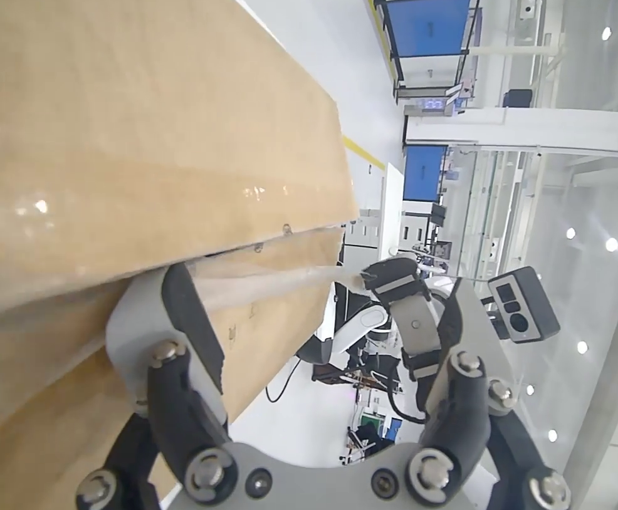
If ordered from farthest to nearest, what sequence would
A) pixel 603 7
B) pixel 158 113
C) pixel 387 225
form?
pixel 603 7 > pixel 387 225 > pixel 158 113

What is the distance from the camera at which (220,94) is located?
5.24 inches

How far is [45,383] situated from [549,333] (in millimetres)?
327

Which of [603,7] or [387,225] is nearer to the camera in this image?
[387,225]

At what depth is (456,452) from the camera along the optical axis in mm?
59

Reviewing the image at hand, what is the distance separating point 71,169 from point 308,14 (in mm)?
2396

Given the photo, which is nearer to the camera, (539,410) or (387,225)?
(387,225)

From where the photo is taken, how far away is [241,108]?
0.480ft

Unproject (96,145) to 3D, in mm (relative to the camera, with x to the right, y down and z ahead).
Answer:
(-57, -29, 82)

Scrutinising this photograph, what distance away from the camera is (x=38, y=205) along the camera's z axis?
68mm

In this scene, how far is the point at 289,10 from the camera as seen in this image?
1.727 meters

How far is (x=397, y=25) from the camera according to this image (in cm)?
360.1

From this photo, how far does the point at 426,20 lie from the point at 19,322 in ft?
14.970

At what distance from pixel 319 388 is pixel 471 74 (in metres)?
5.569

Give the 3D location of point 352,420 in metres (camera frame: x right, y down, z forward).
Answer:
(0.784, 2.982, 5.168)

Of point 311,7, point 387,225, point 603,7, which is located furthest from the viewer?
point 603,7

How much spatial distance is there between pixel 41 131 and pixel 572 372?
24.548ft

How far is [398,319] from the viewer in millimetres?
295

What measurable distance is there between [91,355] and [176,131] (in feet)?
0.263

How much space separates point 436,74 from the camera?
4.653 metres

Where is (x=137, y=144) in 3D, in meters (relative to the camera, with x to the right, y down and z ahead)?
(-0.052, -0.034, 0.093)

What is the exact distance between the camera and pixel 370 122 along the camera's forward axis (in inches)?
147.91

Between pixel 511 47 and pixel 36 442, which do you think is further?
pixel 511 47
